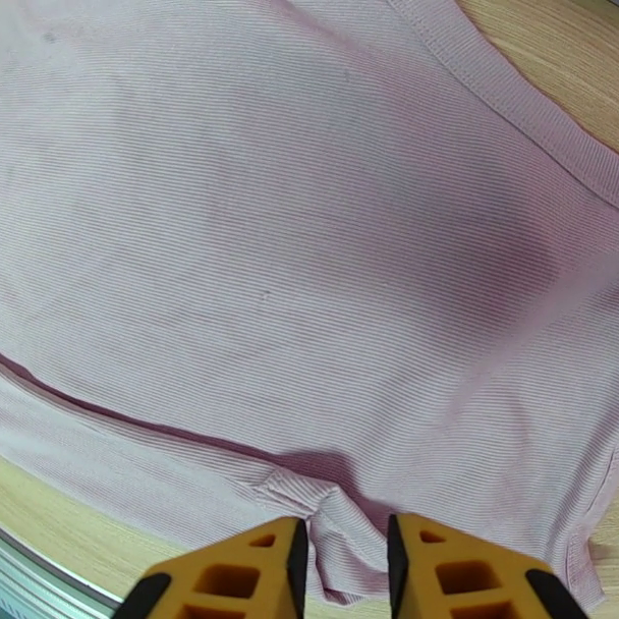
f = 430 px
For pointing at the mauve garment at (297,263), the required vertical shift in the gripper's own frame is up.
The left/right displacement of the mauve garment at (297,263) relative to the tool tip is 2.0 cm left.
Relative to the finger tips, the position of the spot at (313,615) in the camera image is lower.
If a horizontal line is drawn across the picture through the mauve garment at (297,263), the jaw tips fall below it.
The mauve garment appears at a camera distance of 17.2 cm.
